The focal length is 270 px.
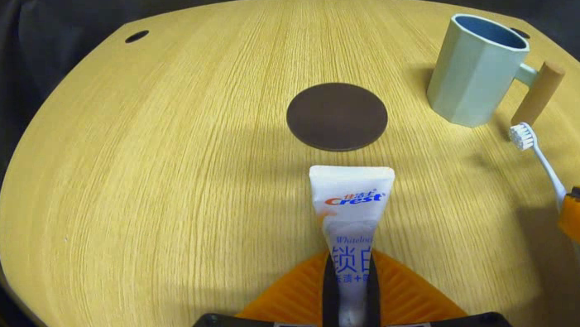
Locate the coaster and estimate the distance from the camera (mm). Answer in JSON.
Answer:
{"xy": [337, 116], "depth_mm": 220}

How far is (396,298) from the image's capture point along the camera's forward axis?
8.9cm

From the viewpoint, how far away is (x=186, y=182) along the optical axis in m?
0.197

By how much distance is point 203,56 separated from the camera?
31.4cm

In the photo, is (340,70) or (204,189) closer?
(204,189)

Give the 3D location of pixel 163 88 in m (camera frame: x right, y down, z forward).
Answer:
(-0.155, -0.094, 0.278)

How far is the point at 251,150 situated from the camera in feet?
0.691

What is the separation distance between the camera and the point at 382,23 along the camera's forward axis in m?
0.352

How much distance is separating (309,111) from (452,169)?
0.437 ft

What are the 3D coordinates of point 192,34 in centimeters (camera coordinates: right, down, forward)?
(-17.4, -23.0, 37.0)

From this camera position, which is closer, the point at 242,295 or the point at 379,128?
the point at 242,295

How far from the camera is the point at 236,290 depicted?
145 millimetres

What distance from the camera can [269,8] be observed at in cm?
41.2

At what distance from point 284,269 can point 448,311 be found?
0.100 meters

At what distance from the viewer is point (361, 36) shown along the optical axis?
322mm

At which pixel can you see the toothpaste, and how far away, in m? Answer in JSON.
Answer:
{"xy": [350, 226], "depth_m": 0.134}

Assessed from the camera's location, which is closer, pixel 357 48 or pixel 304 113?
pixel 304 113

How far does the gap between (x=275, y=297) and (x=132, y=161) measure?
19.1 cm

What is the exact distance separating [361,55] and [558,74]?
0.225 metres
